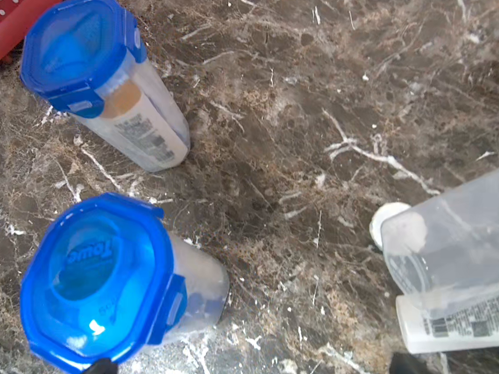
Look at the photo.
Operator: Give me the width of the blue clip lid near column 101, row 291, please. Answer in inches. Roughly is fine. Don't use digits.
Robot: Three inches
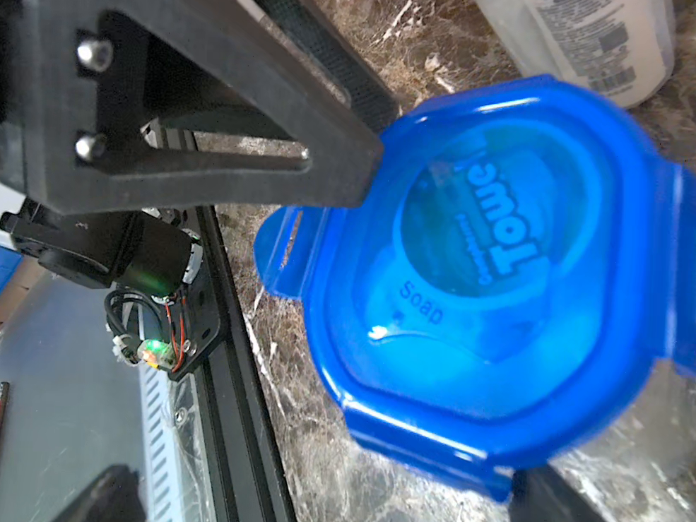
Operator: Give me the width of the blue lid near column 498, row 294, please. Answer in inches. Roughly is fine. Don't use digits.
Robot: Three inches
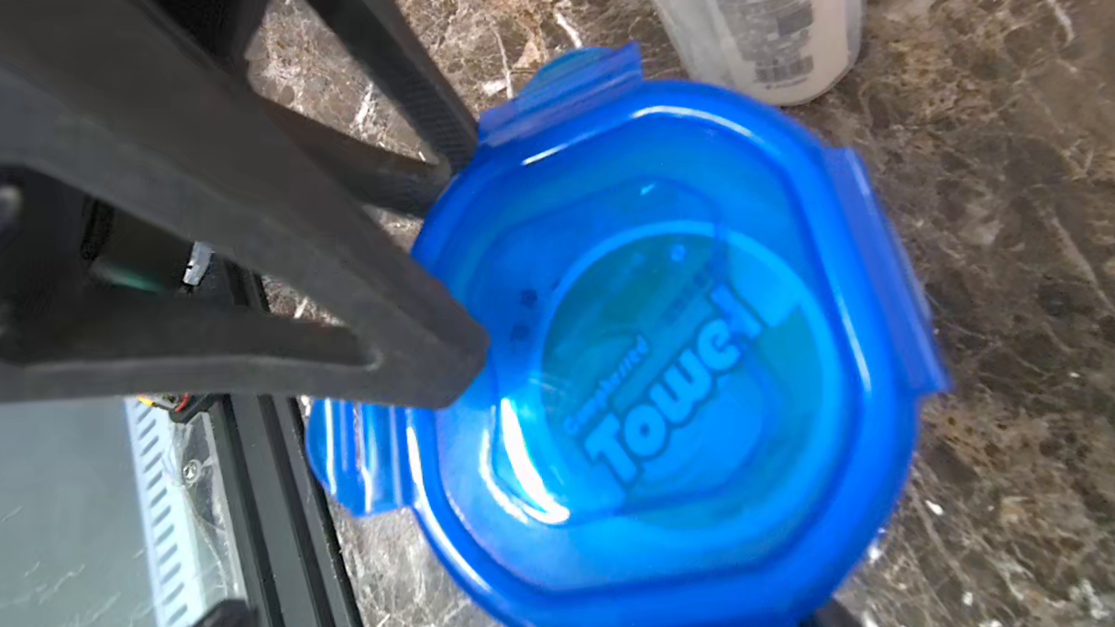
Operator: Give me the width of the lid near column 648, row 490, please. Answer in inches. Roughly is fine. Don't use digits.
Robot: Three inches
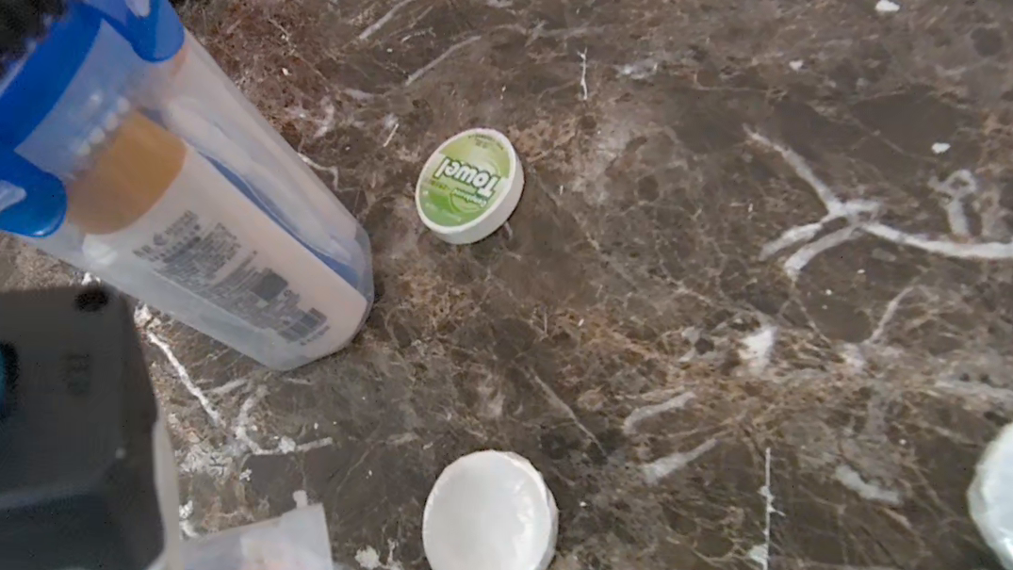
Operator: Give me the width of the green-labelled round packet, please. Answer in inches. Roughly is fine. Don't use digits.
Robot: Two inches
